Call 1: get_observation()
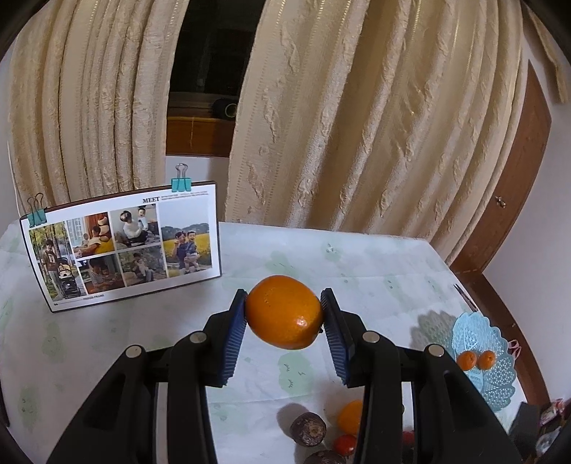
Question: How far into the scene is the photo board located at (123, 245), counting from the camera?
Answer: Approximately 8.9 in

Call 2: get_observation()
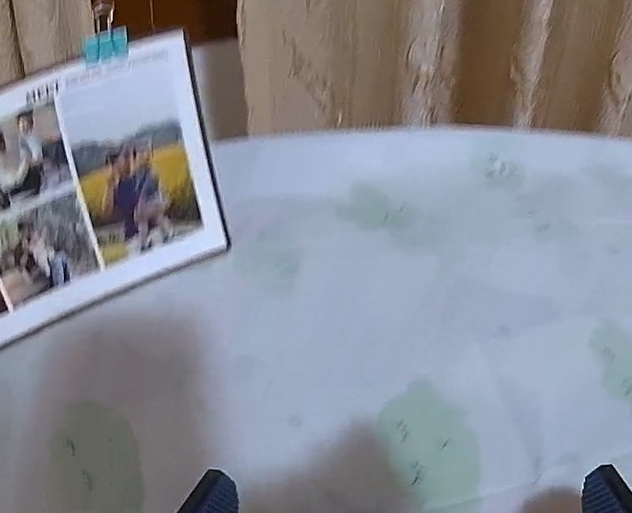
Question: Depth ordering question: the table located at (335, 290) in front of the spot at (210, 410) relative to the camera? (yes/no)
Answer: No

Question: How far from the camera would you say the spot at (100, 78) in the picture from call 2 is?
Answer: Approximately 10.1 in

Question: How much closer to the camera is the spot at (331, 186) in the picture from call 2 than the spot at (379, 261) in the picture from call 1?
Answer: 3.3 in

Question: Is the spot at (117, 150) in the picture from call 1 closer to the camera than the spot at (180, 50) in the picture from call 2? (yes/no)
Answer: No

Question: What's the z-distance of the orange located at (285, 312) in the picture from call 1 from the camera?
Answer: Approximately 3.9 in

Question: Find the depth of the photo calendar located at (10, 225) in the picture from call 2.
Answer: Approximately 9.9 in

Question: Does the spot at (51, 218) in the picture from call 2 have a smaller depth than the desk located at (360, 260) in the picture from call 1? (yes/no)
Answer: Yes

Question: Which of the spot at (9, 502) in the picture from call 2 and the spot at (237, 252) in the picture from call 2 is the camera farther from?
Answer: The spot at (237, 252) in the picture from call 2

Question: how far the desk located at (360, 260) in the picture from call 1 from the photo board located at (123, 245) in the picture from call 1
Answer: Approximately 16.5 in

